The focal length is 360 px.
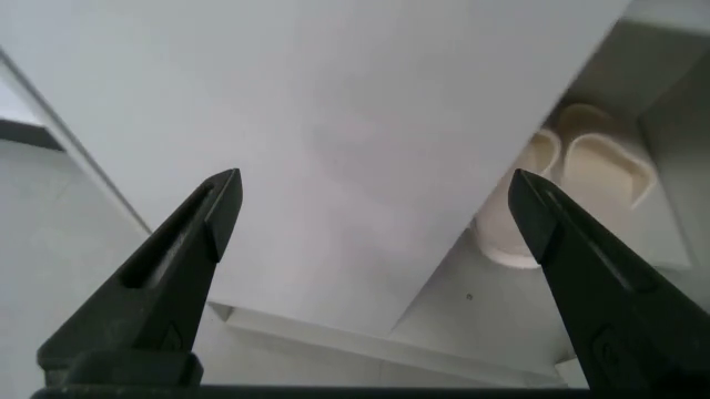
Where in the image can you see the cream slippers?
(566, 166)

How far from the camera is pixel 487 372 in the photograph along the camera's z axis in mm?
477

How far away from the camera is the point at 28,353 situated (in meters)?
0.593

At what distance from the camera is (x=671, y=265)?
13.37 inches
